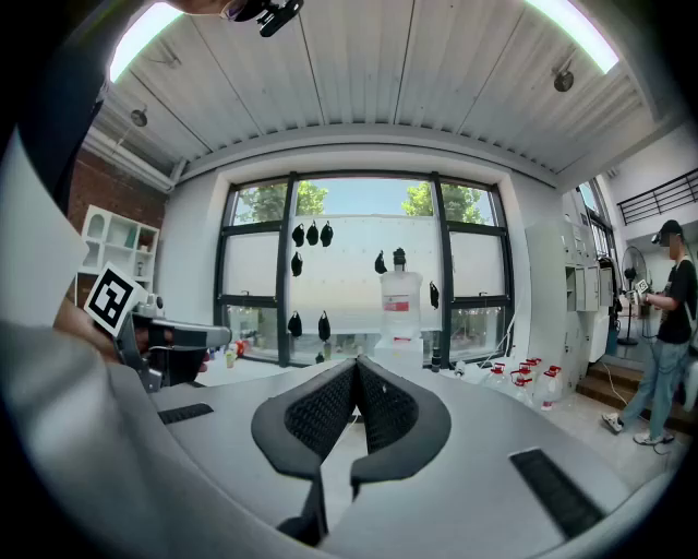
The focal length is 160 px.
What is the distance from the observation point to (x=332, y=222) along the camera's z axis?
68.22 inches

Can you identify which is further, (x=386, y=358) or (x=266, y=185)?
(x=266, y=185)

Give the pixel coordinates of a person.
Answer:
(666, 337)

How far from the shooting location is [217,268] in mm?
1653

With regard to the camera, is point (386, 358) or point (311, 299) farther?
point (311, 299)

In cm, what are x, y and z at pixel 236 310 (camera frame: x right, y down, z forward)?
(-144.2, 37.5, 169.7)

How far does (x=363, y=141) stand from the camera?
4.626 feet

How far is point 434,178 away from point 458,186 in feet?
1.281

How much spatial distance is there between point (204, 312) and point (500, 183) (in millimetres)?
3982

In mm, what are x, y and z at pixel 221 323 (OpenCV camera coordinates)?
(-1666, 550, 1669)

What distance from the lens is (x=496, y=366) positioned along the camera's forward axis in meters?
1.112

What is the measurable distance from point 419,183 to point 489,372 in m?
2.209

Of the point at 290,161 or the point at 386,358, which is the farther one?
the point at 290,161

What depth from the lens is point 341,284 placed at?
1674mm

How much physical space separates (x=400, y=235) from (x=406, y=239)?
0.074 meters

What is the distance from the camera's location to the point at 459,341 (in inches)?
63.61

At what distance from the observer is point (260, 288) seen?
1.660 m

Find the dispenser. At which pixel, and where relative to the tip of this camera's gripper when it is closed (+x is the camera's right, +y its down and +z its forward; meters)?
[399, 318], offset (0.270, 0.187, 0.877)

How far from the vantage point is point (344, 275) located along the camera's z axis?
5.515 ft
